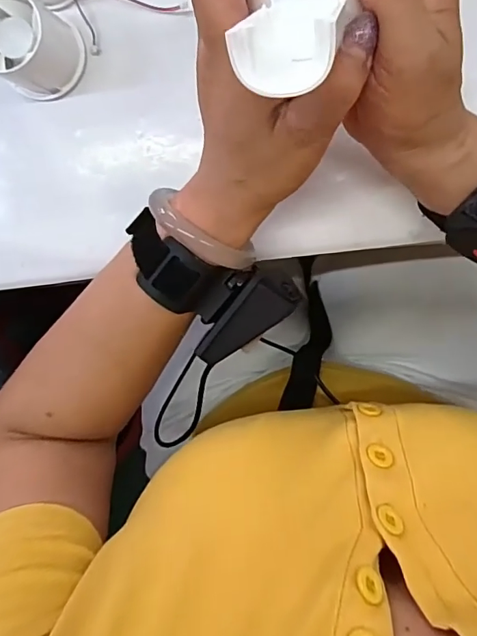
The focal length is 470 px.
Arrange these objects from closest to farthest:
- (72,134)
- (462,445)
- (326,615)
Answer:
(326,615), (462,445), (72,134)

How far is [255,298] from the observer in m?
0.268

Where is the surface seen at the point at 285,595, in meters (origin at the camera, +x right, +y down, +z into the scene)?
(0.019, 0.103, 0.208)

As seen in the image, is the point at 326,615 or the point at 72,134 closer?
the point at 326,615

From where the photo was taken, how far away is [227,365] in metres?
0.474

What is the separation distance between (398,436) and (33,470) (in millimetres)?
201

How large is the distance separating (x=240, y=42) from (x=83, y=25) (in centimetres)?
21.1

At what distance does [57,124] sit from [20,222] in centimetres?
7.5

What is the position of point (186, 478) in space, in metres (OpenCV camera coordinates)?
(-0.026, 0.077, 0.266)

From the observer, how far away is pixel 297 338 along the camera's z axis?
0.497 metres

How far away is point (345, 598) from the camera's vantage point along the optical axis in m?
0.204

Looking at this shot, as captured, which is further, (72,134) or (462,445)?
(72,134)

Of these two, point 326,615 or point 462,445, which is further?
point 462,445

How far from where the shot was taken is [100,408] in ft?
0.938

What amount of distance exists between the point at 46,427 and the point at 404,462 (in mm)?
198

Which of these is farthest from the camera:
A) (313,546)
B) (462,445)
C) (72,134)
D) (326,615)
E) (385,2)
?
(72,134)

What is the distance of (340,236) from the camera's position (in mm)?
317

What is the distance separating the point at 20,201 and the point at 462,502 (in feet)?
1.057

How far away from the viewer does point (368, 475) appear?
24.5 centimetres

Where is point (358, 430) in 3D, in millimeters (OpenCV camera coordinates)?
(64, 54, 266)

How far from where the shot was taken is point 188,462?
27.5 centimetres

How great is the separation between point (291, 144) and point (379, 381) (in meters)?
0.281

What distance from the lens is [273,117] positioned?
19.4cm
